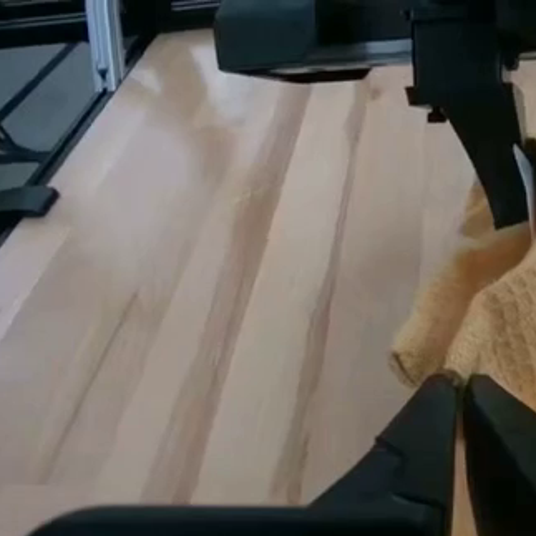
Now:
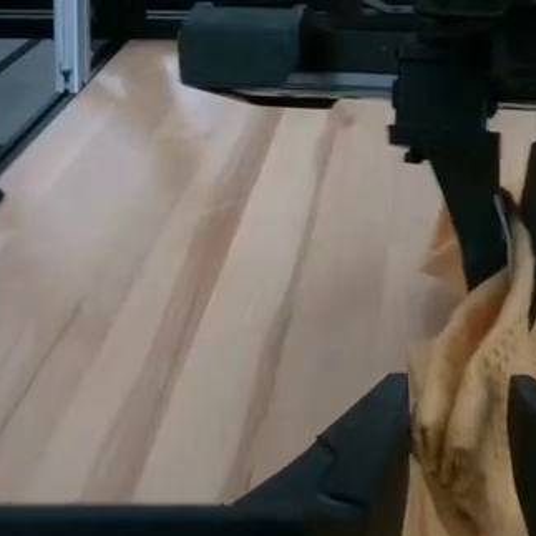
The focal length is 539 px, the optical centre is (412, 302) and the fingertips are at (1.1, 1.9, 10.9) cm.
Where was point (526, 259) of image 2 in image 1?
out of view
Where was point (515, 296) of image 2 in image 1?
out of view
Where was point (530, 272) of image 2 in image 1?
out of view
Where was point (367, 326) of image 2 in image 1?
[407, 292]
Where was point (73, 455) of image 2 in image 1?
[144, 431]
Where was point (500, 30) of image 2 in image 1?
out of view
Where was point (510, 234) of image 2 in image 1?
[532, 182]
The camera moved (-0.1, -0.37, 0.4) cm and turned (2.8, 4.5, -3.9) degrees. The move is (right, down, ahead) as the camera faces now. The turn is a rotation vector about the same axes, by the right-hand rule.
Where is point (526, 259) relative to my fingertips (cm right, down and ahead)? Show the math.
Same point in image 1: out of view, so can't triangulate
Depth by eye: about 15.4 cm
Right of the camera = (x - centre x) * depth / focal length = (526 - 412) * 15.4 / 539 = 3.3 cm
Down from the camera = (y - centre y) * depth / focal length = (259 - 302) * 15.4 / 539 = -1.2 cm
Offset = (right, down, depth) - fingertips = (3.3, -1.2, 15.4) - (1.1, 1.9, 10.9) = (2.2, -3.1, 4.5) cm
Between the fingers? no
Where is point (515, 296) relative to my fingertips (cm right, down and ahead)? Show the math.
Same point in image 1: out of view, so can't triangulate
Depth by eye: about 15.0 cm
Right of the camera = (x - centre x) * depth / focal length = (515 - 412) * 15.0 / 539 = 2.9 cm
Down from the camera = (y - centre y) * depth / focal length = (296 - 302) * 15.0 / 539 = -0.2 cm
Offset = (right, down, depth) - fingertips = (2.9, -0.2, 15.0) - (1.1, 1.9, 10.9) = (1.8, -2.1, 4.1) cm
Between the fingers? no
